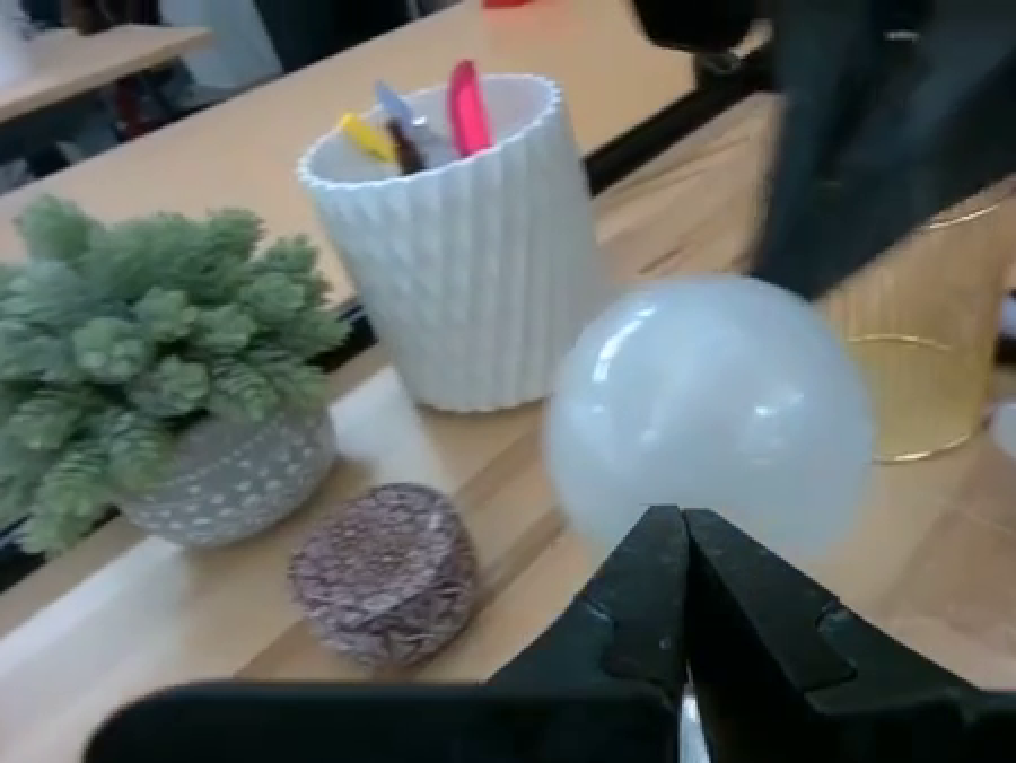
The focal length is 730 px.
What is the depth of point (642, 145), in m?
0.565
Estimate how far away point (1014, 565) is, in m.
0.239
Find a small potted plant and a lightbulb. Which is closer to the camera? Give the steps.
Small potted plant: at (127, 382), depth ~ 24.4 cm
Lightbulb: at (710, 416), depth ~ 12.0 cm
Comparison: 12.0 < 24.4
Answer: lightbulb
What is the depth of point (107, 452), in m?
0.244
